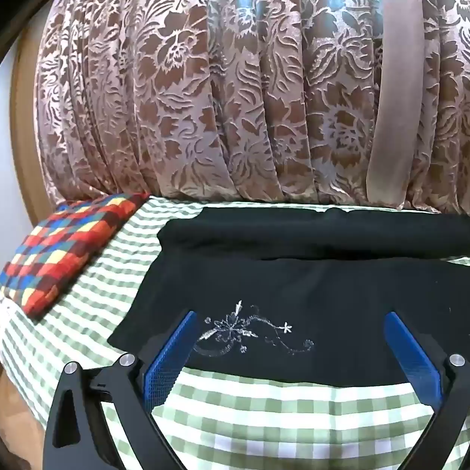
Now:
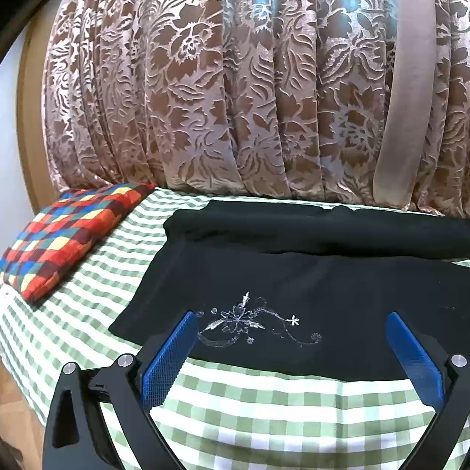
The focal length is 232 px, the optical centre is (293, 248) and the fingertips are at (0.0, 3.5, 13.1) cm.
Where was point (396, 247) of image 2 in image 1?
[391, 247]
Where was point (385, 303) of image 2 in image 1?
[382, 305]
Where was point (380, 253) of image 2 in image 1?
[375, 255]
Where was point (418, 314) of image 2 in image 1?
[414, 316]
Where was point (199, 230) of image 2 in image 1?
[193, 239]
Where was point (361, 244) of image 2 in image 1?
[355, 247]
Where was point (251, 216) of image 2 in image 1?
[245, 222]
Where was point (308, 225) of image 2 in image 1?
[302, 229]
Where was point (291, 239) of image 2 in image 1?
[285, 245]
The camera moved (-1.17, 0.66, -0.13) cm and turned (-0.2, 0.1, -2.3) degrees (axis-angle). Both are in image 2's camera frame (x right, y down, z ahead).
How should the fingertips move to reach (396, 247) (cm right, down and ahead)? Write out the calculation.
Same point in image 1: (391, 247)
Lens distortion: small
Corrected for the turn = (391, 247) rotated by (0.2, -0.1, 2.3) degrees = (390, 250)
Shift in x = 390 - 396 = -6 px, too small to triangulate
Depth ~ 33.6 cm
Right of the camera ~ 16.1 cm
Down from the camera ~ -0.2 cm
From the fingertips = (right, down, depth) - fingertips = (16.1, -0.2, 33.6) - (0.0, 3.5, 13.1) = (16.1, -3.7, 20.5) cm
Would the fingertips close on that exact spot? no
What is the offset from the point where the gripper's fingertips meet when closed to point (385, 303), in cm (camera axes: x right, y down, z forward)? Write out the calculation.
Same point in image 1: (382, 305)
Lens distortion: small
Corrected for the turn = (382, 305) rotated by (0.2, -0.1, 2.3) degrees = (379, 308)
Shift in x = 379 - 385 = -6 px, too small to triangulate
Depth ~ 25.9 cm
Right of the camera ~ 11.2 cm
Down from the camera ~ 6.6 cm
From the fingertips = (right, down, depth) - fingertips = (11.2, 6.6, 25.9) - (0.0, 3.5, 13.1) = (11.2, 3.1, 12.8) cm
Would the fingertips close on that exact spot? no
